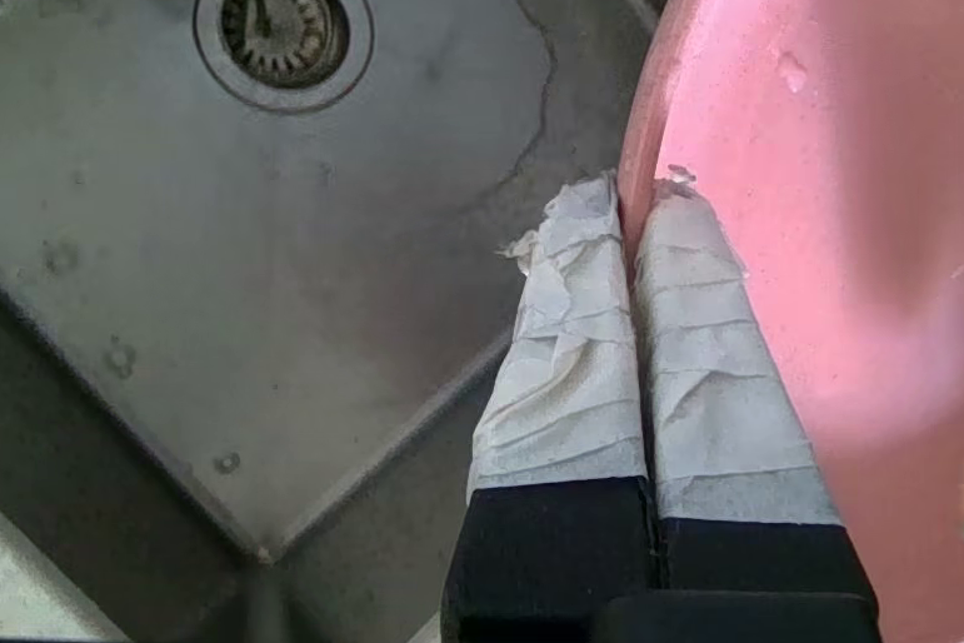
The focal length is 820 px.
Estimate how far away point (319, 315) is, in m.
0.549
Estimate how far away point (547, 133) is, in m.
0.614
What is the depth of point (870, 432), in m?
0.191
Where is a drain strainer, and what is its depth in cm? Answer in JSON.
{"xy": [279, 10], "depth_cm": 56.1}
